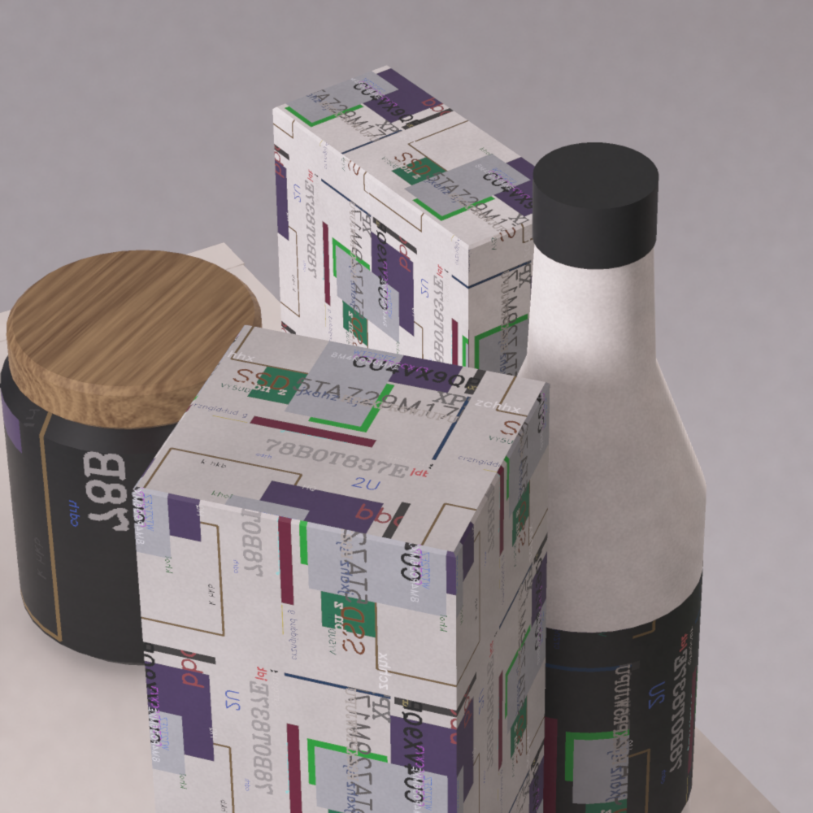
The camera sees the bottle at (612,496) at a depth of 0.84 m.
Of the point at (282,580) and the point at (732,536), the one with the larger depth is the point at (732,536).
The image puts the point at (522,153) at a depth of 3.31 m.
The distance from the camera to the point at (28,23) is 3.53 m.
The point at (232,232) lies at roughly 3.20 m from the camera.
Along the camera's viewing axis, the point at (138,149) is 3.33 m out.
The z-distance from the camera to the point at (751,15) is 3.53 m.
